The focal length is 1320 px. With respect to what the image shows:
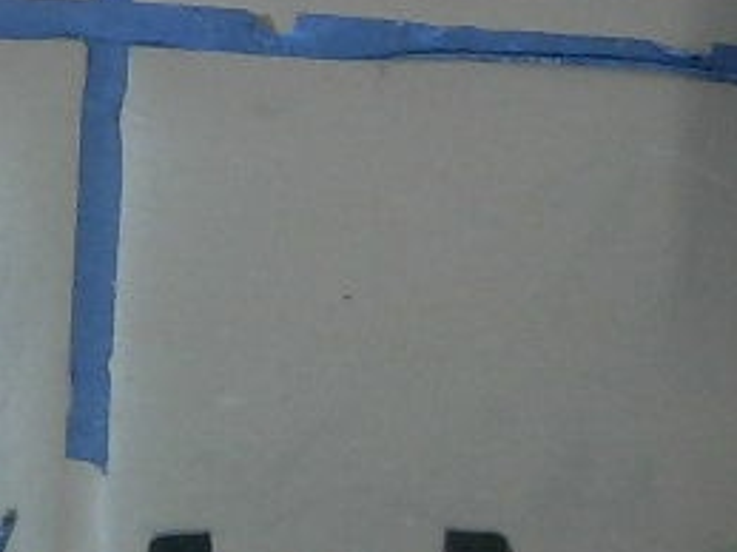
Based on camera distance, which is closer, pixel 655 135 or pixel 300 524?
pixel 655 135

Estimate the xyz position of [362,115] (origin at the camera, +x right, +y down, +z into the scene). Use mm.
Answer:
(-1, -35, 292)

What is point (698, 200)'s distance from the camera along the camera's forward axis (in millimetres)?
298

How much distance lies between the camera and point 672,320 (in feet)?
1.001

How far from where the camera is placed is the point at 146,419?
0.310m

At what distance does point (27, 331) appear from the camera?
0.304 meters

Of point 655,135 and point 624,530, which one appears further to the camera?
point 624,530

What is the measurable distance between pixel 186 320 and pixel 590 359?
9.1cm

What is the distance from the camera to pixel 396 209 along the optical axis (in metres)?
0.298

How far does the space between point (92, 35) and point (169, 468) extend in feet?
0.337

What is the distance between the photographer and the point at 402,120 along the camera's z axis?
0.292 m

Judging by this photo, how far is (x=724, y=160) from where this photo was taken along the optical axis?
296mm

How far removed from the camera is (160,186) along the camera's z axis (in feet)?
0.969

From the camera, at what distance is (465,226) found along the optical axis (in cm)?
29.9

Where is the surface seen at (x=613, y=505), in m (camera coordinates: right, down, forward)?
(0.055, 0.052, 0.317)

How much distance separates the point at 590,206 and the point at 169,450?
111 mm

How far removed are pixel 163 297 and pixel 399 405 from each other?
59mm

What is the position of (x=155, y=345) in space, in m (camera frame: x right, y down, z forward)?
(-0.049, 0.016, 0.305)

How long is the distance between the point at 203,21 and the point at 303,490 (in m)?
0.111

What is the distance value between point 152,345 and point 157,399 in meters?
0.013

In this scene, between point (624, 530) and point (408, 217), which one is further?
point (624, 530)
